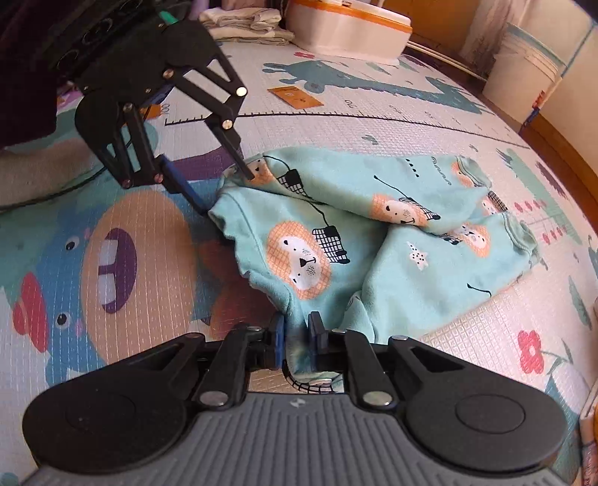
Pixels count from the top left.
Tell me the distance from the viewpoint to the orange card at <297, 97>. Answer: 0.410m
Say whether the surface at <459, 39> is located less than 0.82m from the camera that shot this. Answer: no
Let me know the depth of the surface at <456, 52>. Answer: 1.273m
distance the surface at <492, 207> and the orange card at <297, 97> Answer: 0.346m
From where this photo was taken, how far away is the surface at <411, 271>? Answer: 0.201m
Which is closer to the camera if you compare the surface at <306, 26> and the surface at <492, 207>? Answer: the surface at <492, 207>
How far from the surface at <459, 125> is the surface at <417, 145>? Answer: 0.262m
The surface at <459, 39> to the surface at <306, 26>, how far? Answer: 1.424m
